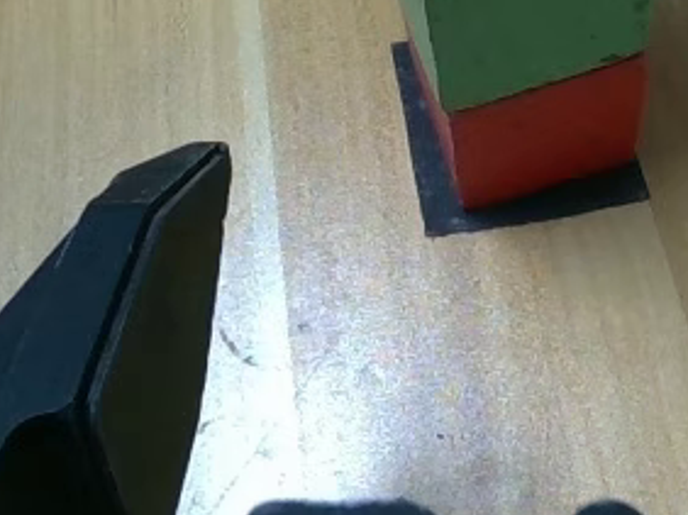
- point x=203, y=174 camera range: 11 cm
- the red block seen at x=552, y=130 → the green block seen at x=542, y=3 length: 4 cm
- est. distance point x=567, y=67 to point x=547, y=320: 5 cm
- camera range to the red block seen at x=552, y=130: 19 cm
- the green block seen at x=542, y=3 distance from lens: 15 cm
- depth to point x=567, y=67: 17 cm
